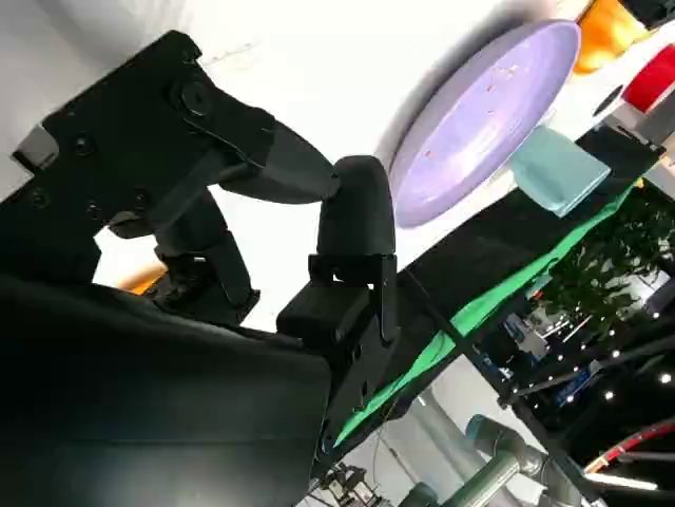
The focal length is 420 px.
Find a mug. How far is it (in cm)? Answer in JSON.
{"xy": [558, 173], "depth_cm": 47.5}
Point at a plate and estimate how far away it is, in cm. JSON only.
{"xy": [485, 116], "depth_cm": 35.8}
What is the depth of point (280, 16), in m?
0.158
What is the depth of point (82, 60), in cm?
12.7
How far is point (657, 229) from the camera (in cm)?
367.9
